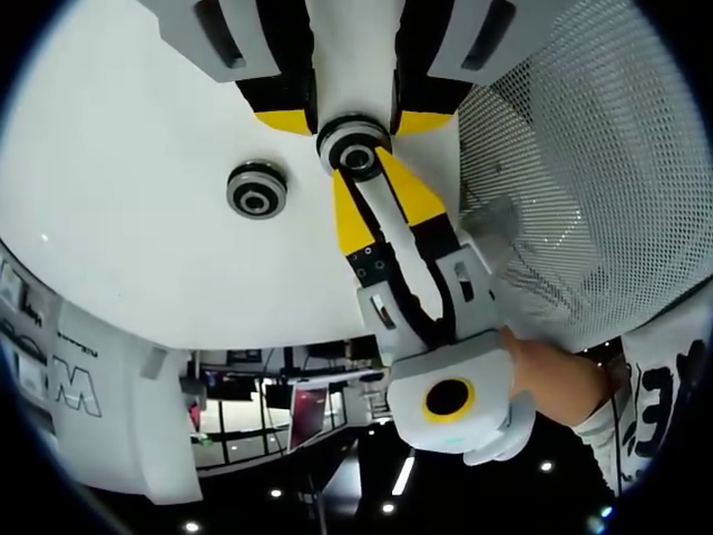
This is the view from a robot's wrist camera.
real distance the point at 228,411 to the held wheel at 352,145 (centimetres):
375.5
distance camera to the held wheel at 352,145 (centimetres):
11.8
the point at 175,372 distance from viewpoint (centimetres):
154.7
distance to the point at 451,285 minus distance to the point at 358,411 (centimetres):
-390.4
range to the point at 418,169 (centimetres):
16.0
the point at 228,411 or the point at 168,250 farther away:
point at 228,411
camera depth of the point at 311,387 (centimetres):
69.5
